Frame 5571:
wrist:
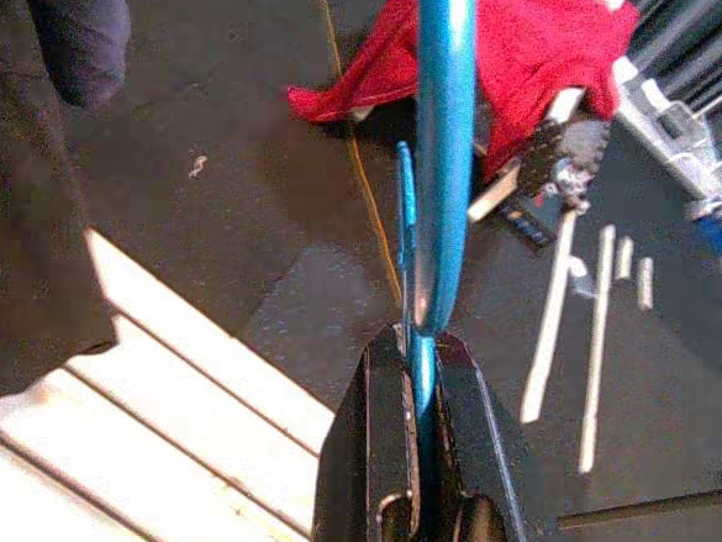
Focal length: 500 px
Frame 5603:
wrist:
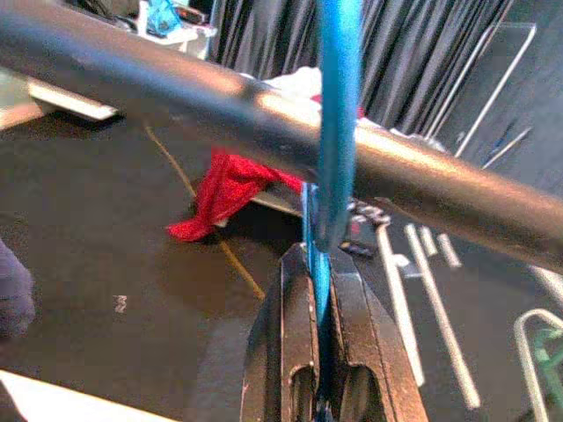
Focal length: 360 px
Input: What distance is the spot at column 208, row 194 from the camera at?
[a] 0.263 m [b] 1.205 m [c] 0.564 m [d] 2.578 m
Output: [b] 1.205 m
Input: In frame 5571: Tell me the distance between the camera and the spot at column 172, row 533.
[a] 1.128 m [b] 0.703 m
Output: [b] 0.703 m
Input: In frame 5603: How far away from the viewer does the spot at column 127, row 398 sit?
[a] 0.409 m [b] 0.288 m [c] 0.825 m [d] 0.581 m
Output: [c] 0.825 m
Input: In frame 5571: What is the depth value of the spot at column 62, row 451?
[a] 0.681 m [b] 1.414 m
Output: [a] 0.681 m
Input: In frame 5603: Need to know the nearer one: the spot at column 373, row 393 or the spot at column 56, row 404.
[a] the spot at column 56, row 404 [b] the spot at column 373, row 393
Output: [b] the spot at column 373, row 393
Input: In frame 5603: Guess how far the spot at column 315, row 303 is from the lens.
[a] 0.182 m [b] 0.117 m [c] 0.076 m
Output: [c] 0.076 m
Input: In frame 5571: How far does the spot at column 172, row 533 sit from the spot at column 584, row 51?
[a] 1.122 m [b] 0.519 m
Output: [a] 1.122 m
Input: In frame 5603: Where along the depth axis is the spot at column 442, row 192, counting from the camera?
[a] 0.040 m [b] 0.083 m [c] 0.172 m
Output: [b] 0.083 m
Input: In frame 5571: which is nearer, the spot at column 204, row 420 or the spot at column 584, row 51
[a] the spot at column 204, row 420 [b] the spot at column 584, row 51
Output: [a] the spot at column 204, row 420
